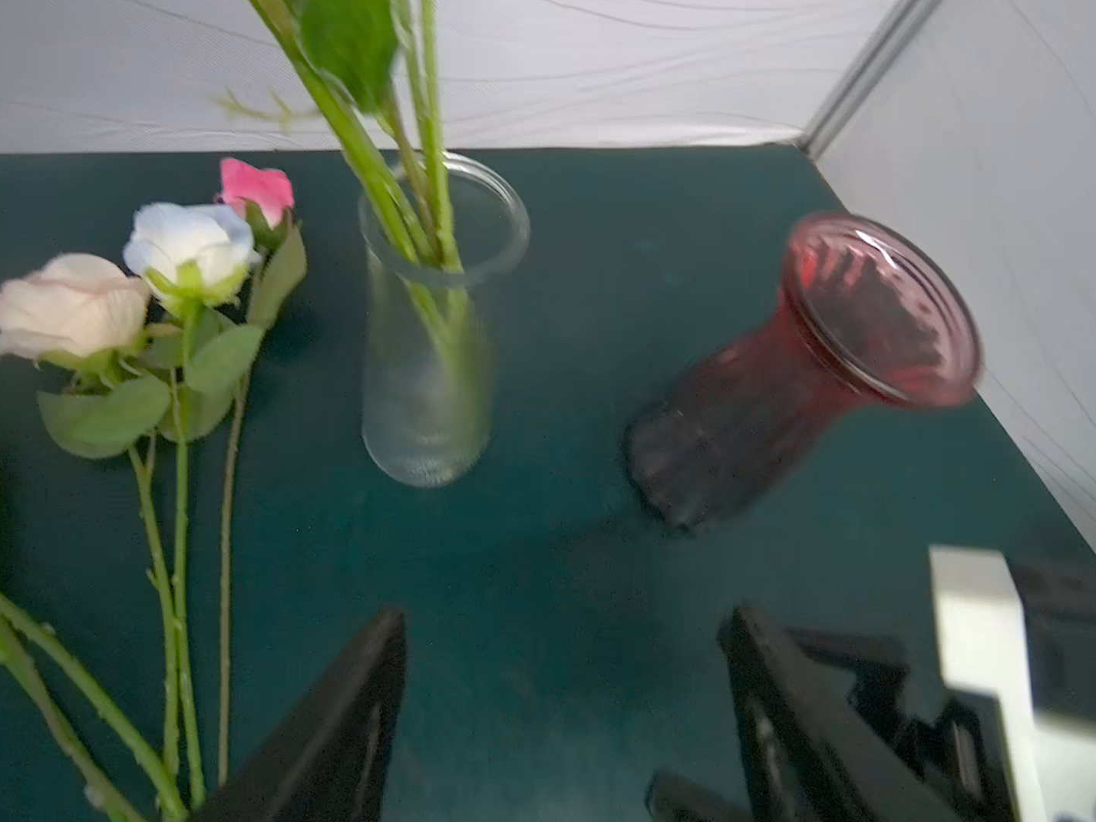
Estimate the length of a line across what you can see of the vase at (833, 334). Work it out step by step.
True span ≈ 21.9 cm
Opposite edges: (625, 437), (946, 279)
Apparent span = √((946 - 625)² + (437 - 279)²) = 358 px
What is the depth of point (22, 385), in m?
0.313
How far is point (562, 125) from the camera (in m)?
0.550
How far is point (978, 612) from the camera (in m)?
0.156
